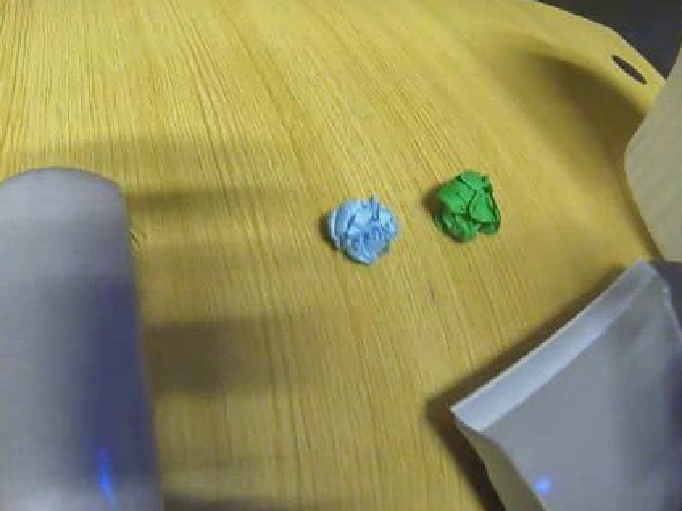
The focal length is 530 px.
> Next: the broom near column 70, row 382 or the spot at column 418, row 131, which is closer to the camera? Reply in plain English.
It's the broom near column 70, row 382.
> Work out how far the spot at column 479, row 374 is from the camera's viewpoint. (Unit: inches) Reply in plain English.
The camera is 9.5 in from the spot at column 479, row 374.
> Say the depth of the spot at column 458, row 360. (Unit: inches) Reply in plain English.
Approximately 9.5 in.
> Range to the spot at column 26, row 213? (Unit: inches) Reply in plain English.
Looks like 3.7 in.
